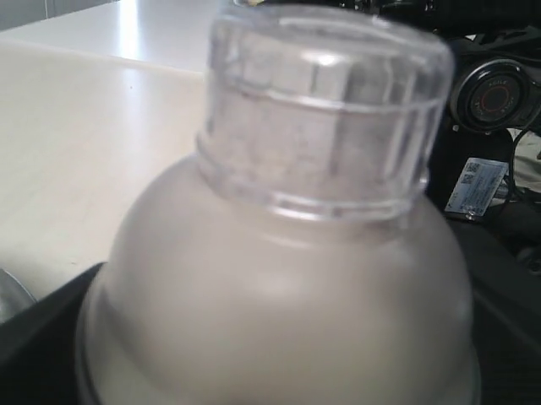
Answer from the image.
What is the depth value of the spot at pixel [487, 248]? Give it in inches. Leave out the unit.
16.0
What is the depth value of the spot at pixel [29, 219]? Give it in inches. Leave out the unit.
13.8
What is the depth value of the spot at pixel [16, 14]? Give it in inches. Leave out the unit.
55.6
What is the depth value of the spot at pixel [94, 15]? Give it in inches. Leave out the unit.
37.7
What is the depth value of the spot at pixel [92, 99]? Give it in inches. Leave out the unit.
22.7
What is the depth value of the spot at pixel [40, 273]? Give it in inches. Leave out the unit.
11.9
